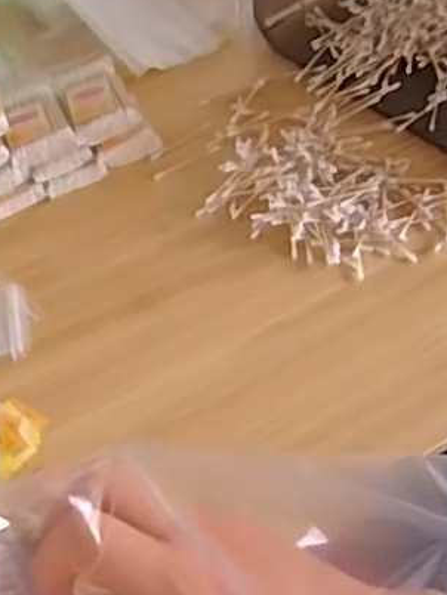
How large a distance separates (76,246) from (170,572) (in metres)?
0.516

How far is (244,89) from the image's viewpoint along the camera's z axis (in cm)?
87.1

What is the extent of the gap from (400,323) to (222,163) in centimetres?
23.0

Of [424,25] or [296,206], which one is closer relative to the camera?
[296,206]

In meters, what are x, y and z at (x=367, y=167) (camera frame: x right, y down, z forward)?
(0.137, -0.123, 0.784)

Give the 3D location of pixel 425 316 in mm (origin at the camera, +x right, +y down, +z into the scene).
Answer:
(175, 16, 711)

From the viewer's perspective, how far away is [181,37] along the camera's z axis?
2.972 ft

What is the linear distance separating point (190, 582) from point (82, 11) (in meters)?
0.732

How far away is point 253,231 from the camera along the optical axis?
754mm

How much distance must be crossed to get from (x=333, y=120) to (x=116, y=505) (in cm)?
59.6

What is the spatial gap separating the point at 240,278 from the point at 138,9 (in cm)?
36.1

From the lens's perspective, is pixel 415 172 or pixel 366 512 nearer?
pixel 366 512

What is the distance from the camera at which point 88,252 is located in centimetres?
77.6

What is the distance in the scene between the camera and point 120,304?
0.744 metres

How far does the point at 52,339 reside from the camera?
0.724m

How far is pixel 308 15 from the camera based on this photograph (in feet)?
2.969

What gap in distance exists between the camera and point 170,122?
855mm

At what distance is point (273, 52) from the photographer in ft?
2.919

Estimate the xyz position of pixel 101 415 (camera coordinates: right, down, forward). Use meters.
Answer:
(-0.095, 0.094, 0.690)

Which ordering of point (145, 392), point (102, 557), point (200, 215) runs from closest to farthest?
point (102, 557), point (145, 392), point (200, 215)

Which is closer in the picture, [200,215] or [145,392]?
[145,392]

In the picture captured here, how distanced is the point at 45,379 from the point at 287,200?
0.835ft

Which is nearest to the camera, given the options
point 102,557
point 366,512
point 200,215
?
point 102,557
